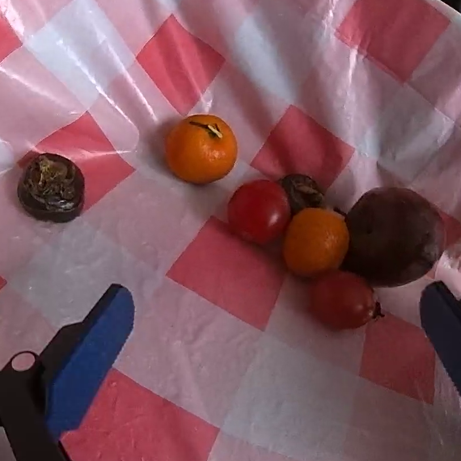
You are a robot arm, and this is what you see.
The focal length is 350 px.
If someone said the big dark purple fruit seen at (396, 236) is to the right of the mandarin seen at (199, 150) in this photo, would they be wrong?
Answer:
no
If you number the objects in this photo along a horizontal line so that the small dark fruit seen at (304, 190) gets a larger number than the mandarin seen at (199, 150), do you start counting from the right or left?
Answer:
left
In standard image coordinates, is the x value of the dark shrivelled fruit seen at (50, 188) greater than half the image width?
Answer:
no
